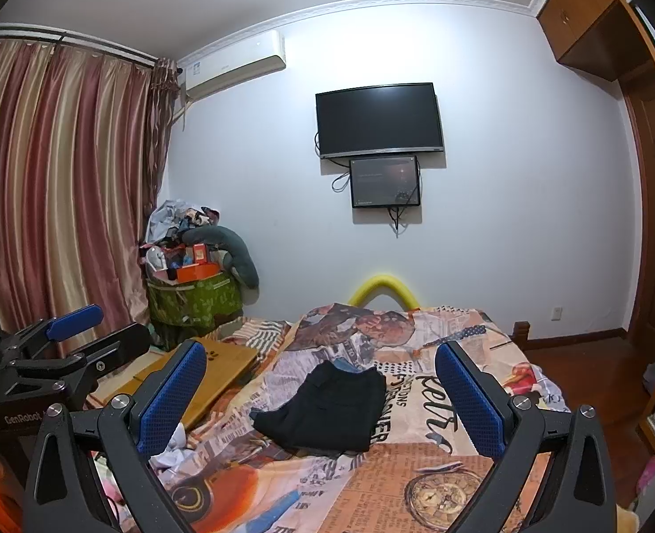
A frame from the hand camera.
What's the camera's distance to the surface at (381, 75) in m? Leave out the unit. Answer: 1.41
The surface at (292, 478) and the surface at (137, 248): which of them is farther from the lens? Answer: surface at (137, 248)
what depth is the surface at (514, 413) at
In m, please. Leave out the unit. Answer: 0.06
Camera-to-surface at (395, 144) range in m? Leave out the unit. Answer: 1.43
Where along the depth axis is the surface at (344, 202), counting from the camera in m? Leave out the unit. Answer: 1.66
For this image, determine the depth of the surface at (511, 253). In m, please. Leave out the unit. Answer: 1.43
Now find how far the surface at (292, 478) is from the surface at (381, 75). In m, please. Leave out the unit. Answer: 1.94
